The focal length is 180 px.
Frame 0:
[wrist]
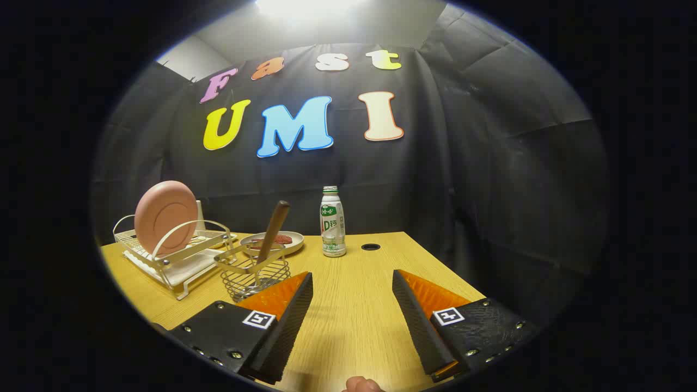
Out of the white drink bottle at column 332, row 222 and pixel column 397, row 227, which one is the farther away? Pixel column 397, row 227
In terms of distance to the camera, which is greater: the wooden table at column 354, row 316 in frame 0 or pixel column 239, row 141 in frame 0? Pixel column 239, row 141 in frame 0
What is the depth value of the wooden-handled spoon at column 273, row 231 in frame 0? 7in
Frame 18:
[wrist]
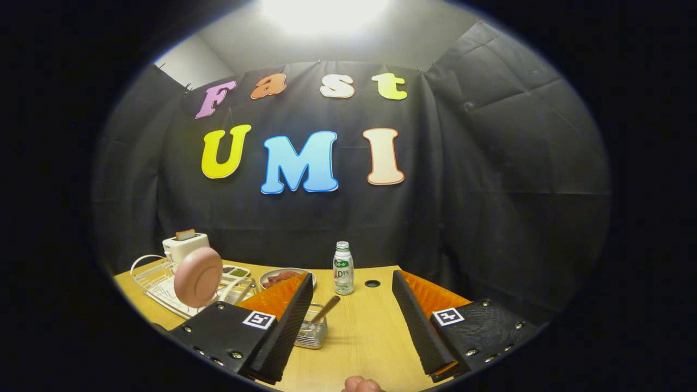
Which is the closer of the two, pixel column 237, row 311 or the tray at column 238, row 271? Pixel column 237, row 311
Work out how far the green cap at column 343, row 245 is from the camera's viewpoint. 19in
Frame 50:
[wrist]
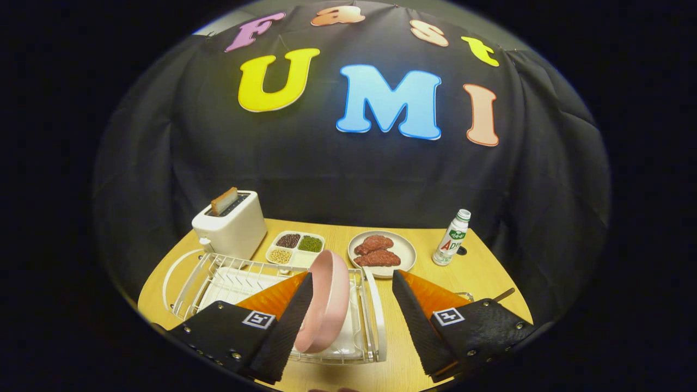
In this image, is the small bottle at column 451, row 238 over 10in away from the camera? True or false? True
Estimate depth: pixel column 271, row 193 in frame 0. 26in
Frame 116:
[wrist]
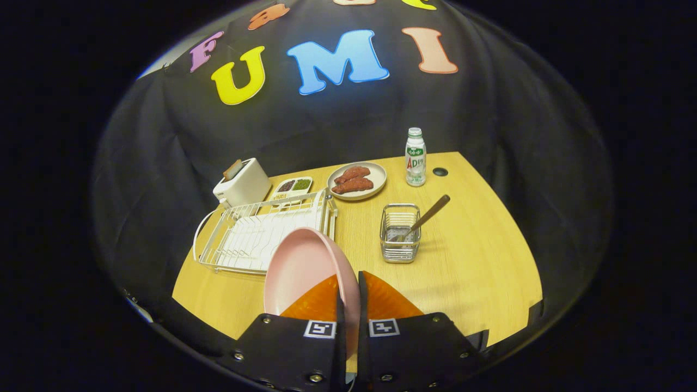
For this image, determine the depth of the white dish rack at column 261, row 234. 19in
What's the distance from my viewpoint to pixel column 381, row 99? 22in
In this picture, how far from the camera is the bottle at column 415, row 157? 18in
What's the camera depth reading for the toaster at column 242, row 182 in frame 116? 21in
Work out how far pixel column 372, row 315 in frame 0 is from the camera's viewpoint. 7in
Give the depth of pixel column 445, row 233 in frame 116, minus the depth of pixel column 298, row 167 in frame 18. -14in
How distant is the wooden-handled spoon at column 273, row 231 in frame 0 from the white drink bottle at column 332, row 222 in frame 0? 10in
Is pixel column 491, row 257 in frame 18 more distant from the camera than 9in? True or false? True
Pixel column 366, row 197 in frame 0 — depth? 26in
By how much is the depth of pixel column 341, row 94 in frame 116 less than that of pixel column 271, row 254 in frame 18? 6in
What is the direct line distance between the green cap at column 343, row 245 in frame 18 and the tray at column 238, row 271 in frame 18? 19in
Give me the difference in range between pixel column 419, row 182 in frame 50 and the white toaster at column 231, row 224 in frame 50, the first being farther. 10in
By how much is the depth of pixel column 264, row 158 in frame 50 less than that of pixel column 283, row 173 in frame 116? 10in
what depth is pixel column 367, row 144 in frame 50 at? 22in
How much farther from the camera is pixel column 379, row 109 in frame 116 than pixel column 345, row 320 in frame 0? 16in
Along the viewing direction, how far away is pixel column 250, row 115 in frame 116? 23in
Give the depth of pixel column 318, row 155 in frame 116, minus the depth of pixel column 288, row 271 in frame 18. 5in
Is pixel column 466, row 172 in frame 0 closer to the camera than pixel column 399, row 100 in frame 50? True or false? False
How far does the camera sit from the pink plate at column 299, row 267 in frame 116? 8in
